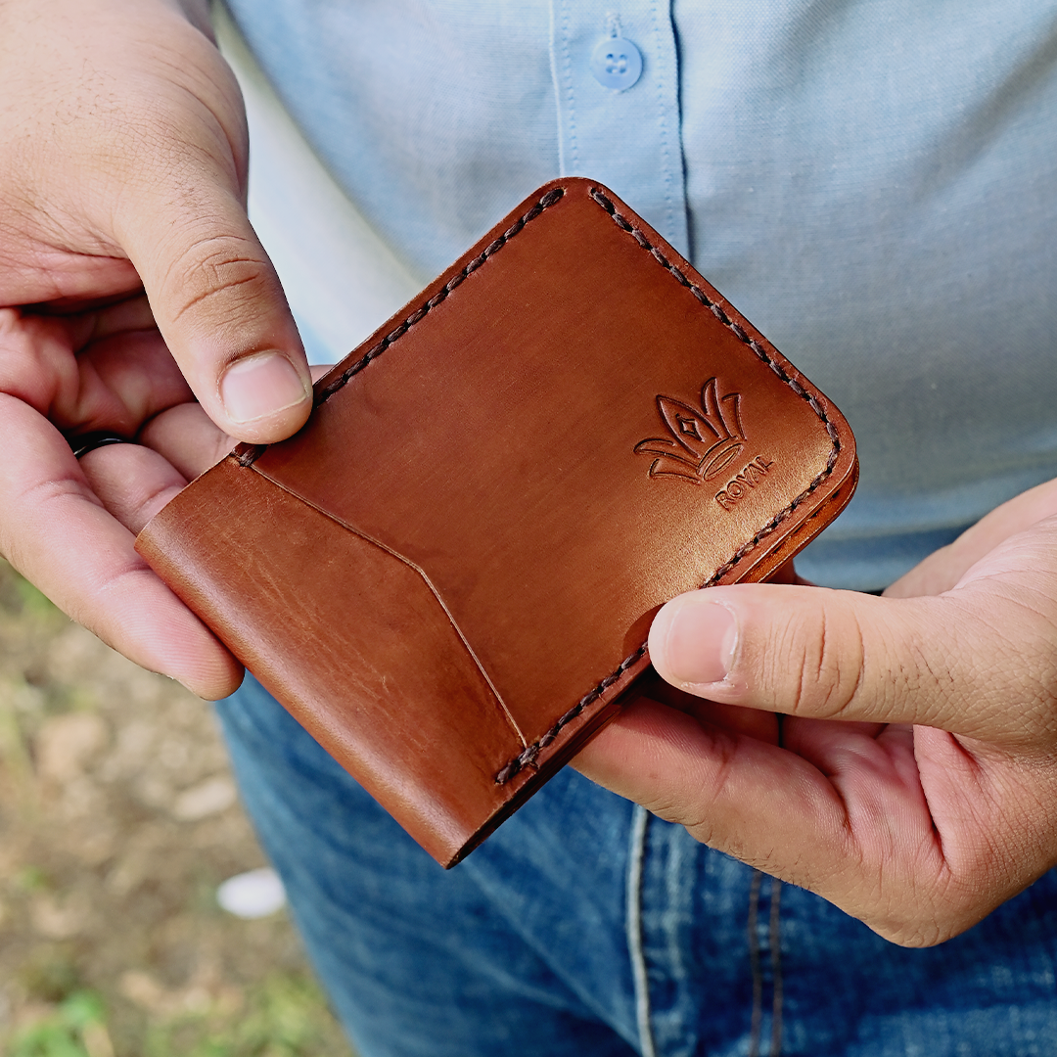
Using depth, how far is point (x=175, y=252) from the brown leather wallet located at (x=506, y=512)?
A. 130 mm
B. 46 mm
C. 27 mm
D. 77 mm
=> D
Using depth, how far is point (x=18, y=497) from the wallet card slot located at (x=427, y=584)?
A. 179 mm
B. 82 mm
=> B
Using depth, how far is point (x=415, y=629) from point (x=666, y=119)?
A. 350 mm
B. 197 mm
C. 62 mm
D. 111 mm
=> D
